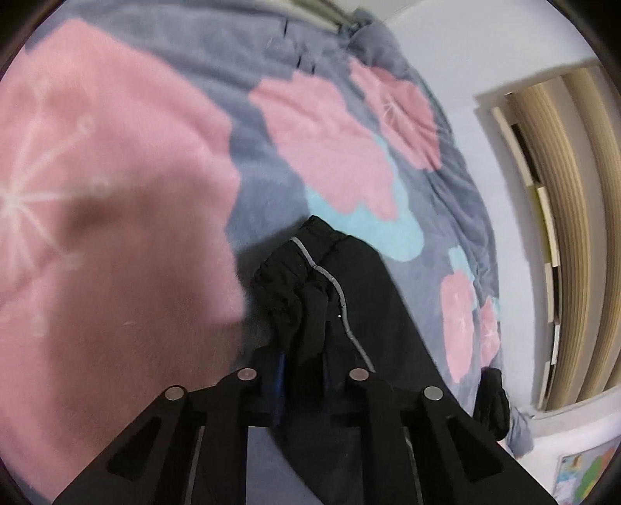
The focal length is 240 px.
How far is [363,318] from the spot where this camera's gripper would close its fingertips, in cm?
3.6

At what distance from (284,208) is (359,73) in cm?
33.9

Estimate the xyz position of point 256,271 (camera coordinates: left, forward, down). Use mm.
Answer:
(25, 114, 4)

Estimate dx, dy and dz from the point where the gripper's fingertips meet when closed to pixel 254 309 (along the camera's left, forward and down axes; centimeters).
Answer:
(2.5, -2.1, -1.3)

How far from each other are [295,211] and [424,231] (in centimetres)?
20.7

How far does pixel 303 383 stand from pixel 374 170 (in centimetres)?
21.4

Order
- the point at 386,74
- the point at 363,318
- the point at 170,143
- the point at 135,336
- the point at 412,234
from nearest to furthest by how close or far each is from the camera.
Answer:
the point at 135,336 → the point at 170,143 → the point at 363,318 → the point at 412,234 → the point at 386,74

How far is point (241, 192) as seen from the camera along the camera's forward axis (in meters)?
0.122

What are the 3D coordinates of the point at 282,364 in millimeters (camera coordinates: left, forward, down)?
(10, 85, 38)

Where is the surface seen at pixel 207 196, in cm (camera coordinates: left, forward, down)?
(4.9, 10.7, -3.3)

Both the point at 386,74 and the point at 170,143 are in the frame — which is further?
the point at 386,74

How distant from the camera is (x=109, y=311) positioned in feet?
0.218

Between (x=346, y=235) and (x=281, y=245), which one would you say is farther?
(x=346, y=235)

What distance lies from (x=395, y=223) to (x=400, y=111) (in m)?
0.268

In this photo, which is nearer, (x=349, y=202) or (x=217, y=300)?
(x=217, y=300)

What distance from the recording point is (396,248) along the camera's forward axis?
0.215 m

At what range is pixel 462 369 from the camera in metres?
0.300

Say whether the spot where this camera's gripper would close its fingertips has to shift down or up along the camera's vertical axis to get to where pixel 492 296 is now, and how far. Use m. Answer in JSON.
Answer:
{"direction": "down", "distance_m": 0.054}

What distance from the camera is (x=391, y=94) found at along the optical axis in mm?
335

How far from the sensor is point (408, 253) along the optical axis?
0.230m

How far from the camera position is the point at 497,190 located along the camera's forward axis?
392 millimetres

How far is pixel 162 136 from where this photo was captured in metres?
0.094

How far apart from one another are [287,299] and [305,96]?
0.186 meters

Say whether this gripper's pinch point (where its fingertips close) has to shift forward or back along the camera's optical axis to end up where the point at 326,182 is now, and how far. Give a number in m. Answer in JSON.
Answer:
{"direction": "forward", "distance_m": 0.042}

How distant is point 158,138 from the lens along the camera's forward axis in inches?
3.63

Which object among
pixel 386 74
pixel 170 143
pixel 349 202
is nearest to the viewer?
pixel 170 143

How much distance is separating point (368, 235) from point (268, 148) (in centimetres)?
10.3
